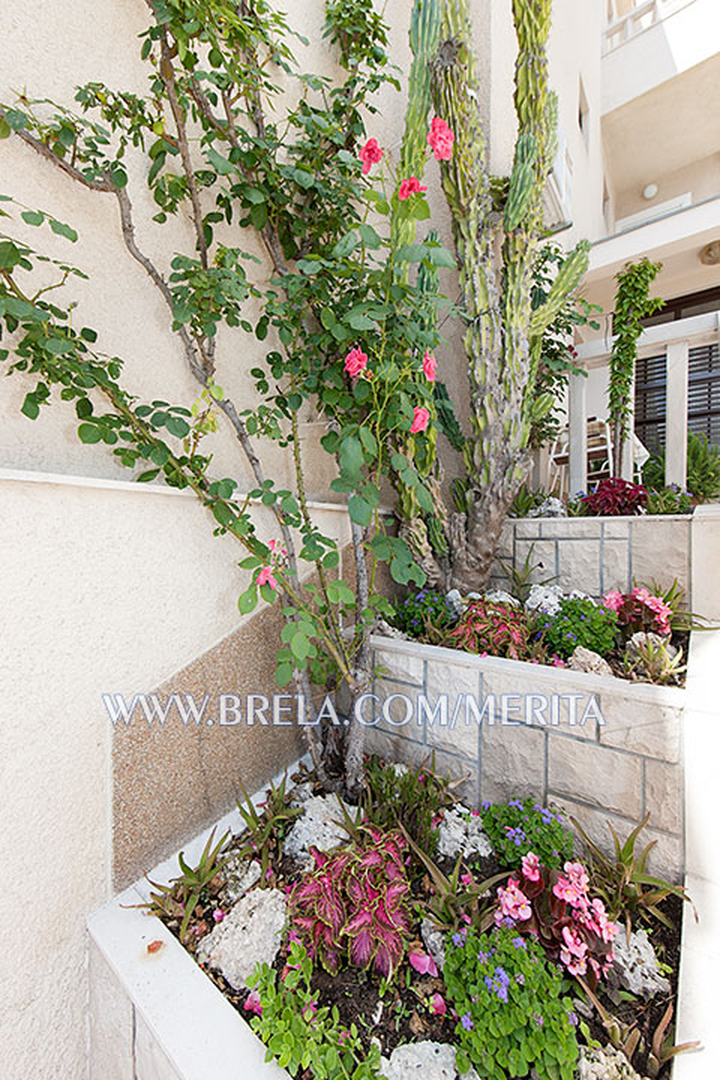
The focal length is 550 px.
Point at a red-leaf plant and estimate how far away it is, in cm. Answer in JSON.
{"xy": [356, 903], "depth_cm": 133.2}
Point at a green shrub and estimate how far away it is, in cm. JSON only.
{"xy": [527, 833], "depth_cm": 152.5}
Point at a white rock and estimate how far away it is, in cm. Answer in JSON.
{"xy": [246, 936], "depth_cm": 137.2}
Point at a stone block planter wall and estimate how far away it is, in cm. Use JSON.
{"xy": [537, 737], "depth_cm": 169.0}
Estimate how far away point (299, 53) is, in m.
2.141
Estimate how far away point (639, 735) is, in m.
1.527
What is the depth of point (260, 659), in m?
1.913
